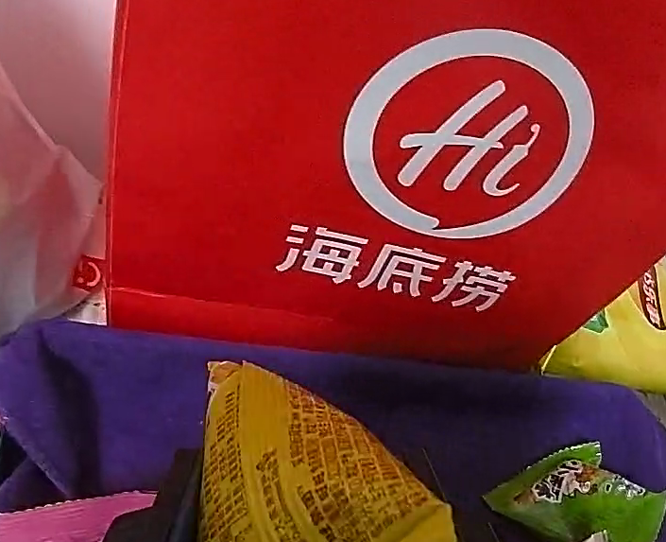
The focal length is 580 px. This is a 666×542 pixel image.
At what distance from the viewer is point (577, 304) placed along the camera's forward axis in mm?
248

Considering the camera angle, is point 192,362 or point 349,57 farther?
point 192,362

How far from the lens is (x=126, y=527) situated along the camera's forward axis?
0.277 ft

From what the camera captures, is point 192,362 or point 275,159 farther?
point 192,362

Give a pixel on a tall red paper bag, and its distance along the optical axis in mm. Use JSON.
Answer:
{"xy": [404, 37], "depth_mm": 148}

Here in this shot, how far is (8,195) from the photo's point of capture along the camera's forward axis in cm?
19.9

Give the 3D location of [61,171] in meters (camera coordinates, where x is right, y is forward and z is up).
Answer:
(-0.123, 0.243, 0.047)

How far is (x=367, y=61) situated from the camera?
0.15 m

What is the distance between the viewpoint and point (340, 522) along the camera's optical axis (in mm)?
80

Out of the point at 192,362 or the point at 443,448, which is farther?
the point at 443,448

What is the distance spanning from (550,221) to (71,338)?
0.19 meters

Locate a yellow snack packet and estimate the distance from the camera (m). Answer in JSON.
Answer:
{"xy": [310, 502], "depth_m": 0.083}

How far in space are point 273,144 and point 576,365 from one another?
226mm

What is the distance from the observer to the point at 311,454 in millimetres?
92

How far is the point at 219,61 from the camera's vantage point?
0.15 m

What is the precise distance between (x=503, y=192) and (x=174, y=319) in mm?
141

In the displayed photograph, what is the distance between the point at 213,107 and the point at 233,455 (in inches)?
4.13

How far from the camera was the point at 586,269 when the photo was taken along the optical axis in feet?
0.75

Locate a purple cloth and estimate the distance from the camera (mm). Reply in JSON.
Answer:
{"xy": [121, 389], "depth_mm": 235}

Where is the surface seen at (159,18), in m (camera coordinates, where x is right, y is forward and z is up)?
(-0.044, 0.137, 0.067)
